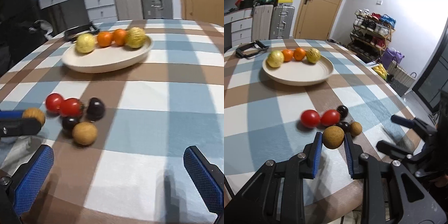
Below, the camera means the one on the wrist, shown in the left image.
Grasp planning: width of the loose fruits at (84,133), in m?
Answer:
0.028
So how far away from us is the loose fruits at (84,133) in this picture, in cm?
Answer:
15.9
